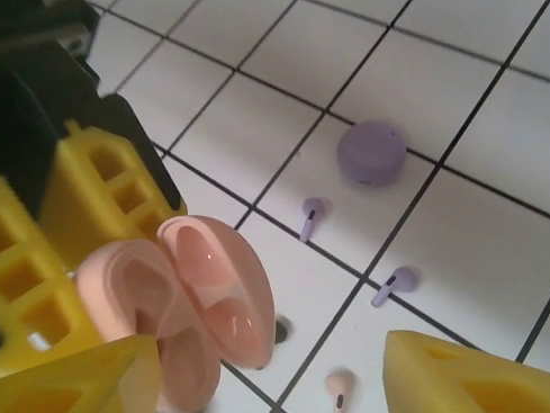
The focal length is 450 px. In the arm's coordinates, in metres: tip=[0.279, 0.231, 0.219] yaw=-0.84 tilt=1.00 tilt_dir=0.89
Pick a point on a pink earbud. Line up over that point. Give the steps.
Pink earbud: pixel (337, 397)
Where the gripper would land: (351, 411)
Offset right in the image ~ -0.007 m
Offset up in the image ~ 0.007 m
Image right, in the arm's axes = (cos(yaw), sin(yaw)) = (cos(-0.84), sin(-0.84)) = (0.667, -0.745)
Image up, in the arm's axes = (-sin(yaw), cos(yaw)) = (0.745, 0.667)
Move = offset right * image right + offset up * image up = -0.007 * (0.667, -0.745) + 0.007 * (0.745, 0.667) = (0.001, 0.010) m
New position = tip + move = (0.279, 0.231) + (0.001, 0.010) = (0.280, 0.241) m
Distance to move = sqrt(0.001**2 + 0.010**2) = 0.010 m
Lined up before the move (within 0.02 m)? 0.010 < 0.02, so yes
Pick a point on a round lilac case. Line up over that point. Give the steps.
Round lilac case: pixel (371, 152)
Where the gripper would land: (351, 411)
Offset right in the image ~ 0.033 m
Offset up in the image ~ 0.164 m
Image right, in the arm's axes = (cos(yaw), sin(yaw)) = (cos(-0.84), sin(-0.84)) = (0.667, -0.745)
Image up, in the arm's axes = (-sin(yaw), cos(yaw)) = (0.745, 0.667)
Move = offset right * image right + offset up * image up = 0.033 * (0.667, -0.745) + 0.164 * (0.745, 0.667) = (0.144, 0.085) m
New position = tip + move = (0.279, 0.231) + (0.144, 0.085) = (0.423, 0.316) m
Distance to move = sqrt(0.144**2 + 0.085**2) = 0.167 m
Lined up before the move (within 0.02 m)? 0.167 >= 0.02, so no
